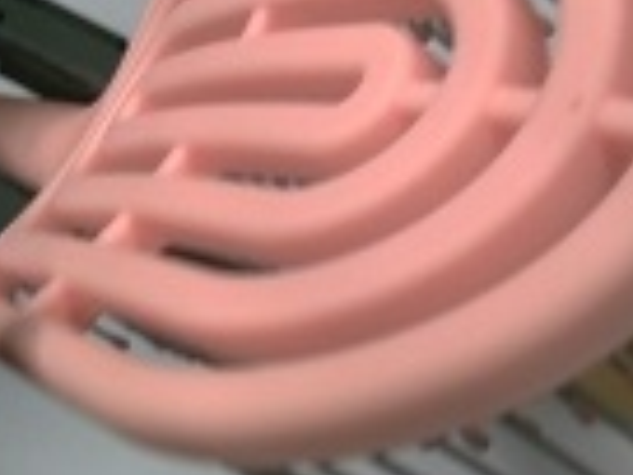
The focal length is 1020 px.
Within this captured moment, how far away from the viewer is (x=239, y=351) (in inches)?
3.58

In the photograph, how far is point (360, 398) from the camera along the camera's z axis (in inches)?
3.14

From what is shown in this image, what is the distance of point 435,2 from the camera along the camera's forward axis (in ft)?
0.326

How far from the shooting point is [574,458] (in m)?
0.323

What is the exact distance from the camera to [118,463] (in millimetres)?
359

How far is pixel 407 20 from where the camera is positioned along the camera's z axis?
0.104m

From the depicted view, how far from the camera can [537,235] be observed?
0.252ft

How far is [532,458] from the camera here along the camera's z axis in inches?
13.17

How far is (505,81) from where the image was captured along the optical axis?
0.086m
